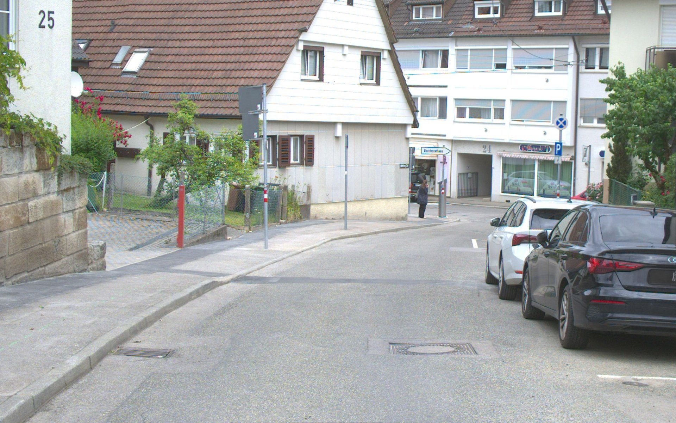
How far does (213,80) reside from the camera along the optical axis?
41636mm

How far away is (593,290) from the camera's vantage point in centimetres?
1124

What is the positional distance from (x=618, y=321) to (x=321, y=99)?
3111 centimetres

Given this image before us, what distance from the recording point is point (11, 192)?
1447 centimetres

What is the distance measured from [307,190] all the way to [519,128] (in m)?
26.8

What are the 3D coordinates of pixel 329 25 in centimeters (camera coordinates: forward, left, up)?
(4133, 20, 616)

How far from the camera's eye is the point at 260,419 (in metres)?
8.02

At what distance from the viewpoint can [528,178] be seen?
75.1 meters

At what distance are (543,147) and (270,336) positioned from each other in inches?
2123

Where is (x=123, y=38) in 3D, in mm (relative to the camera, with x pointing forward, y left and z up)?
(45761, 8059, 6345)

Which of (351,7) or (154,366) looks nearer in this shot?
(154,366)

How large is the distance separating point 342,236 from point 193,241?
9251mm

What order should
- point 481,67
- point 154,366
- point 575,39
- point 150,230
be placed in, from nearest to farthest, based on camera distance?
point 154,366, point 150,230, point 575,39, point 481,67

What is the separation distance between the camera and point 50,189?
1593 cm

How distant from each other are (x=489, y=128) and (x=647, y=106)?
36475 mm

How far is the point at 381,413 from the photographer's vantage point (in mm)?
8328

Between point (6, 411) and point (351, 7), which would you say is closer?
point (6, 411)

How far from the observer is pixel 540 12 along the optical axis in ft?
214

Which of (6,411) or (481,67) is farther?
(481,67)

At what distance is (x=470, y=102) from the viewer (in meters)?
68.1

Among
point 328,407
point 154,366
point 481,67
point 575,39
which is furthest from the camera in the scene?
point 481,67

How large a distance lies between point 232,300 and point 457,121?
5335 cm

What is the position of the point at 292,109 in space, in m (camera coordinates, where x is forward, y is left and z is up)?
(40.38, 1.46, 3.24)
